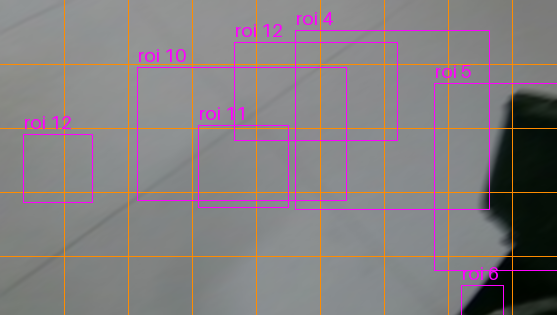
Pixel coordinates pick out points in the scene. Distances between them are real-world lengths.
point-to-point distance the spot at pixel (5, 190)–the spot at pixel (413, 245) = 15 centimeters.
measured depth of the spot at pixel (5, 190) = 17 centimeters.
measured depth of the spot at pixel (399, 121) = 24 centimeters.
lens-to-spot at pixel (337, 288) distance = 19 centimeters.
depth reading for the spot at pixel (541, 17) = 30 centimeters.
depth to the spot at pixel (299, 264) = 19 centimeters.
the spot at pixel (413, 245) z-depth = 21 centimeters.
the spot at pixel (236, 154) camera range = 20 centimeters.
